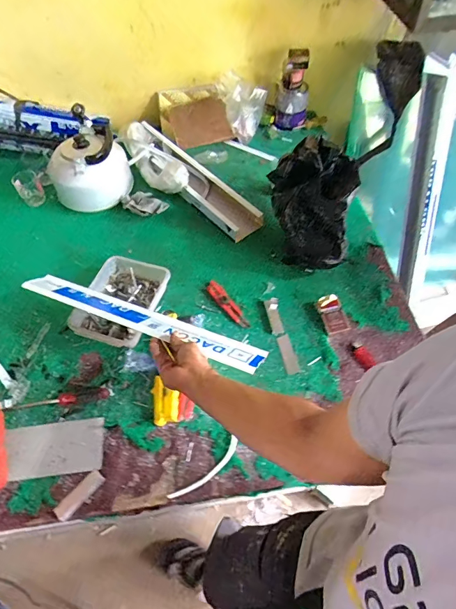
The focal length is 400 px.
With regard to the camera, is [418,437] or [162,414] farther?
[162,414]

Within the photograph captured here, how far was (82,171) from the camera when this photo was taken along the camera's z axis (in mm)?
1054

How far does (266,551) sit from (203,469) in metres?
0.183

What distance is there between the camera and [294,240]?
97.0cm

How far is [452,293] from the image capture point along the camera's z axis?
177.9 cm

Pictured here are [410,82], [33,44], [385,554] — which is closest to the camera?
[385,554]

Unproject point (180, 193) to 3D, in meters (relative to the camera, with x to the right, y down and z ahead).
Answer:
(-0.141, -0.328, 1.170)

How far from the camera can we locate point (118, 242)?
3.571 feet

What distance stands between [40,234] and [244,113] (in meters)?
0.735

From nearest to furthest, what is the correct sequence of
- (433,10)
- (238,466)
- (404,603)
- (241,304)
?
1. (404,603)
2. (238,466)
3. (241,304)
4. (433,10)

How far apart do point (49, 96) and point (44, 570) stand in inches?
58.58

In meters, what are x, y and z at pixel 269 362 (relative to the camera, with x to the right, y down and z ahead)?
(0.091, 0.126, 0.868)

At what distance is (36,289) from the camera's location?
2.926ft

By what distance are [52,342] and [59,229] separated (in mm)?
378

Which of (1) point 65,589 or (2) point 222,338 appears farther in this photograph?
(1) point 65,589

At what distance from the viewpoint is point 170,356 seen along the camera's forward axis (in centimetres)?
74.1

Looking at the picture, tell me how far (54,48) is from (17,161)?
360 mm

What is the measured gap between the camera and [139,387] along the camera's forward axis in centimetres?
84.4

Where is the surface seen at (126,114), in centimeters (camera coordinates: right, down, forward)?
(-38.2, -71.6, 149.6)

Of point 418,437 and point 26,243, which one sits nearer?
point 418,437

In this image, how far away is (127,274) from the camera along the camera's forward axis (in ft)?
3.263

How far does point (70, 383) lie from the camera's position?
84.7 cm

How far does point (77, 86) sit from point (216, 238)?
2.516 ft
